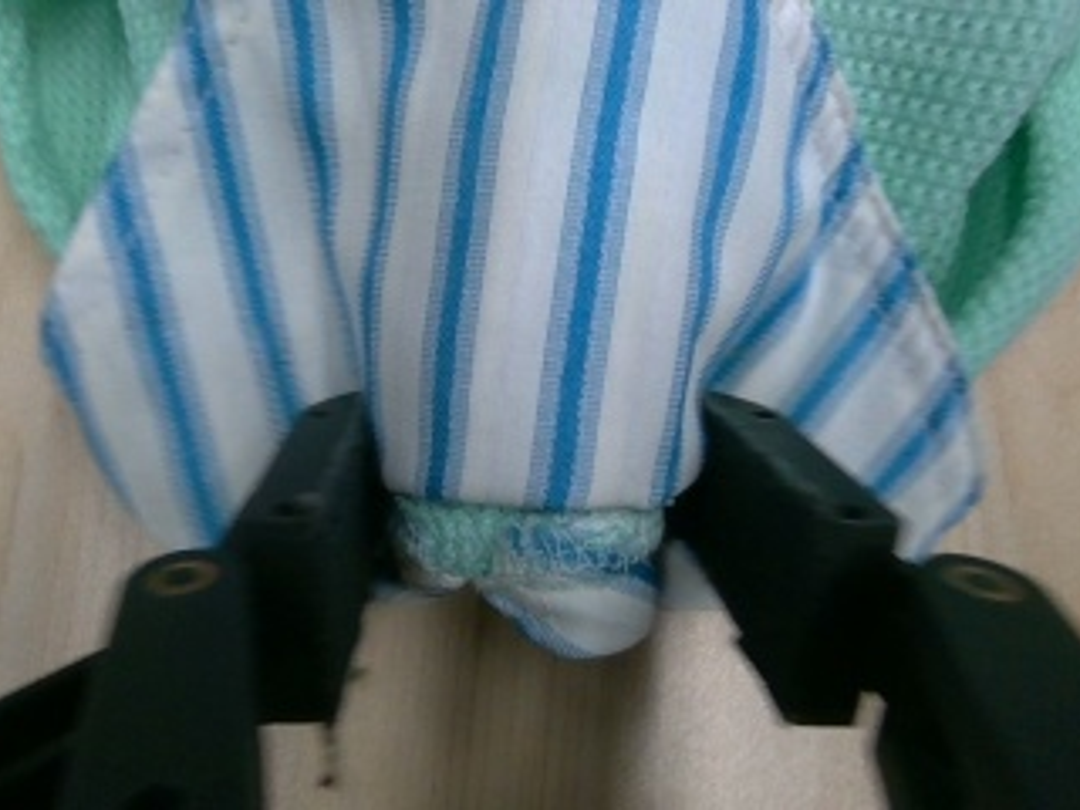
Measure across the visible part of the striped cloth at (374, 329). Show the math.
Actual span ≈ 10.7 cm
Opposite edges: (42, 329), (946, 329)
Apparent span = 946 − 42 = 904 px
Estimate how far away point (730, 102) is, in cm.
7.9
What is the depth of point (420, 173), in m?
0.077
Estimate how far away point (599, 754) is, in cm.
10.8
